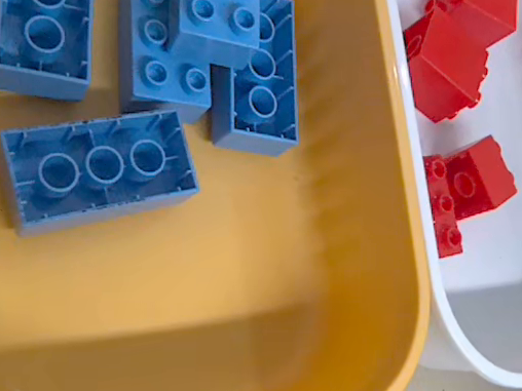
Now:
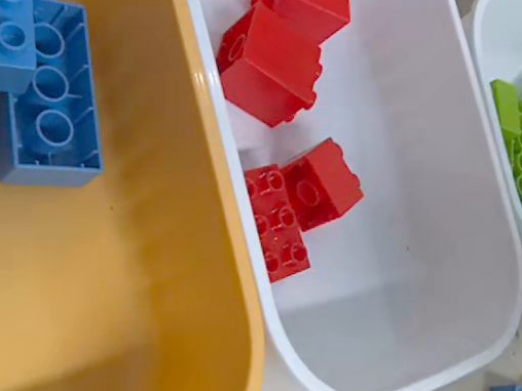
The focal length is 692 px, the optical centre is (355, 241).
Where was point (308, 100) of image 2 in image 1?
[473, 98]
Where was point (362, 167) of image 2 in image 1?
[516, 166]
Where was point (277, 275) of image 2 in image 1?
[440, 249]
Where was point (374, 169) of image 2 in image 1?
out of view
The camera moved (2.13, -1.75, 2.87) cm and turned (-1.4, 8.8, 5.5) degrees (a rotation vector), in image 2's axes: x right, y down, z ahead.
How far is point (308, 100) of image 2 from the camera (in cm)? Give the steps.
Same point in image 1: (473, 98)
Lens distortion: small, but non-square pixels can throw off triangulation
Depth by eye ≈ 32.6 cm
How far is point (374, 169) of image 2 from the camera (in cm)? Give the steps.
Same point in image 1: out of view, so can't triangulate
Depth by eye ≈ 38.8 cm
